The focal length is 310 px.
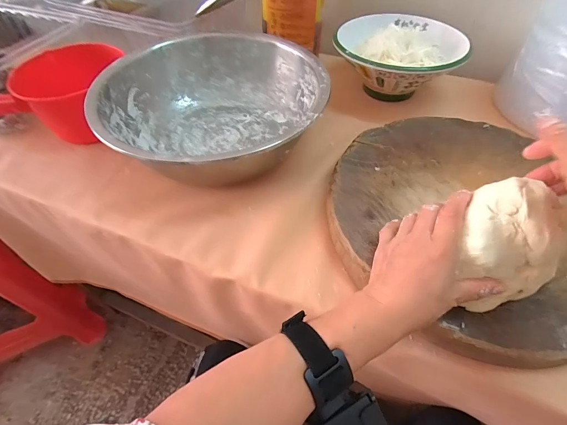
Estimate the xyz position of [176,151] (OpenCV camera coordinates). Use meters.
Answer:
(-0.180, -0.102, 0.522)

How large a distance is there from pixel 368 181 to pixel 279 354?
263mm

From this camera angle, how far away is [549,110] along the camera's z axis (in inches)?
19.28

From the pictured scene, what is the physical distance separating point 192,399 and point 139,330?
983 millimetres

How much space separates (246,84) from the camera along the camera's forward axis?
1.992 feet

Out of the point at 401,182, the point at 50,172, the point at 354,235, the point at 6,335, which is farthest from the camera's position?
the point at 6,335

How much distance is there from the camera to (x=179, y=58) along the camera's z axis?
1.833 feet

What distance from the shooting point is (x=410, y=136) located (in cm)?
47.1

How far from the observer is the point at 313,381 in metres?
0.23

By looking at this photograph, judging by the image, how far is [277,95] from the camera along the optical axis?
58.4 cm

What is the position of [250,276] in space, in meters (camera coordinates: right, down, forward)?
(-0.040, 0.076, 0.373)

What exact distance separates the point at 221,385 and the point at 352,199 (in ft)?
0.86

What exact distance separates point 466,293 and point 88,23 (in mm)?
779

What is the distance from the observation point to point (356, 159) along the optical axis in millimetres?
444

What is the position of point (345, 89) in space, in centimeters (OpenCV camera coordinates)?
(13.1, -26.1, 65.9)

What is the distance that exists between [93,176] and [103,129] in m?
0.12

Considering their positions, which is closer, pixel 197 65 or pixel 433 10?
pixel 197 65

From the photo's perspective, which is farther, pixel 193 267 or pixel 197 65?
pixel 197 65

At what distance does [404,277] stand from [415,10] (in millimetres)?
635

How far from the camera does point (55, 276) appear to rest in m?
0.71

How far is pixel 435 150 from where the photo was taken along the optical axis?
17.79 inches

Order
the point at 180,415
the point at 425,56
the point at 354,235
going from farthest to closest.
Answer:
the point at 425,56, the point at 354,235, the point at 180,415

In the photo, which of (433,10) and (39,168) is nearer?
(39,168)
